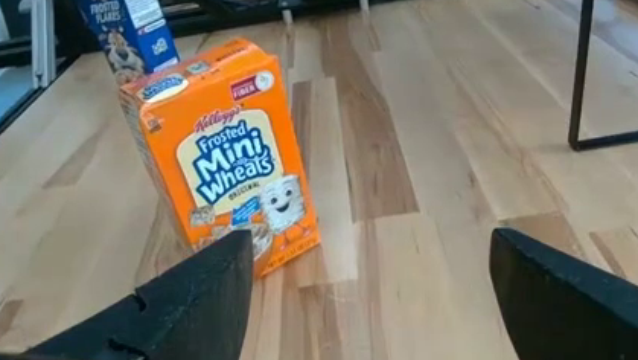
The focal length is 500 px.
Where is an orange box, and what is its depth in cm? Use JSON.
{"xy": [207, 115], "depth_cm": 23.7}
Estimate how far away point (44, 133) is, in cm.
51.0
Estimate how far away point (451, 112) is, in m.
0.420
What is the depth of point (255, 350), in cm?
25.2
